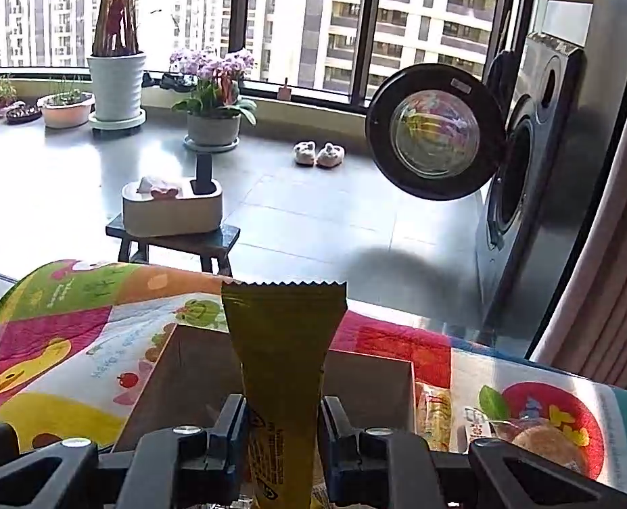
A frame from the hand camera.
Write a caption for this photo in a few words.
Gripper lifting a yellow packet from a box
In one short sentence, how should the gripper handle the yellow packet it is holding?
Hold it gently so the wrapper and whatever is inside don't get crushed.
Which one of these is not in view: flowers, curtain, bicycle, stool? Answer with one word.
Bicycle
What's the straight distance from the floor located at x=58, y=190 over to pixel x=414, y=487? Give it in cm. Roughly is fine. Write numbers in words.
two hundred eleven centimetres
